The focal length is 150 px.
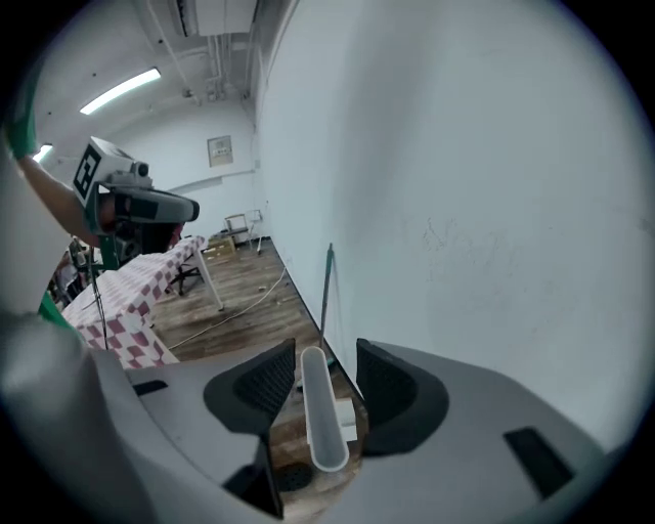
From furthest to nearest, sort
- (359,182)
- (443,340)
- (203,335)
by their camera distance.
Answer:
(203,335) → (359,182) → (443,340)

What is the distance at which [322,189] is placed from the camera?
51.5 centimetres

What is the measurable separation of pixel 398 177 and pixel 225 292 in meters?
1.873

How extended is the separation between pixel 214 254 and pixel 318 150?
2847 millimetres

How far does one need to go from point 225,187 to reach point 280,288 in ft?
7.543

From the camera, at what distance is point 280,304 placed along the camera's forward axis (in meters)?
1.364

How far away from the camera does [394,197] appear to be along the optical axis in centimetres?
26.3

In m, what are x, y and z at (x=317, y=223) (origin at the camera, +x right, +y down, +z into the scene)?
(-0.039, -0.172, 0.631)

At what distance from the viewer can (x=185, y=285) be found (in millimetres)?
1650

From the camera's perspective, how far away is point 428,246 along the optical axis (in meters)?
0.225

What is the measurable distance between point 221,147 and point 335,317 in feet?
10.969

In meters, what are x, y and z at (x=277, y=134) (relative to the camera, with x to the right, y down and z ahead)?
(-0.353, -0.935, 0.890)

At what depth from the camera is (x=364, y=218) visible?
14.08 inches

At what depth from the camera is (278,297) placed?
145.0cm

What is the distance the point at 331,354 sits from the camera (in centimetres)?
88.3

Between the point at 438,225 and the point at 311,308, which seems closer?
the point at 438,225

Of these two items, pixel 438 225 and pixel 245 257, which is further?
pixel 245 257

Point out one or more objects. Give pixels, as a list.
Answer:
- handle [315, 409]
